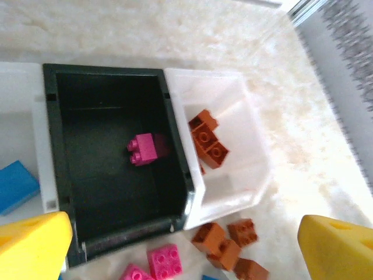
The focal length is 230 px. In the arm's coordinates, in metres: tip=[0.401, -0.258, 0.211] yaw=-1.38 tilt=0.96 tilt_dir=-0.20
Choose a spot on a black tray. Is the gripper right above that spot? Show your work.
Black tray: pixel (105, 192)
Where the gripper would land: (109, 232)
Error right in the image ≈ -0.003 m
Error up in the image ≈ 0.043 m
Image right, in the arm's axes = (cos(yaw), sin(yaw)) = (cos(-1.38), sin(-1.38)) = (0.190, -0.982)
Image up, in the arm's axes = (-sin(yaw), cos(yaw)) = (0.982, 0.190)
Move = error right × image right + error up × image up = -0.003 × (0.190, -0.982) + 0.043 × (0.982, 0.190) = (0.042, 0.011) m
New position = tip + move = (0.401, -0.258) + (0.042, 0.011) = (0.443, -0.247) m
Distance to move = √(0.042² + 0.011²) = 0.043 m
Lined up (within 0.02 m)? 0.043 ≥ 0.02, so no
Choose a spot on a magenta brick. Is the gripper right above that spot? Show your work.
Magenta brick: pixel (144, 149)
Where the gripper would land: (109, 232)
Error right in the image ≈ 0.030 m
Error up in the image ≈ 0.091 m
Image right, in the arm's axes = (cos(yaw), sin(yaw)) = (cos(-1.38), sin(-1.38)) = (0.190, -0.982)
Image up, in the arm's axes = (-sin(yaw), cos(yaw)) = (0.982, 0.190)
Move = error right × image right + error up × image up = 0.030 × (0.190, -0.982) + 0.091 × (0.982, 0.190) = (0.095, -0.012) m
New position = tip + move = (0.401, -0.258) + (0.095, -0.012) = (0.496, -0.270) m
Distance to move = √(0.095² + (-0.012)²) = 0.096 m
Lined up (within 0.02 m)? 0.096 ≥ 0.02, so no
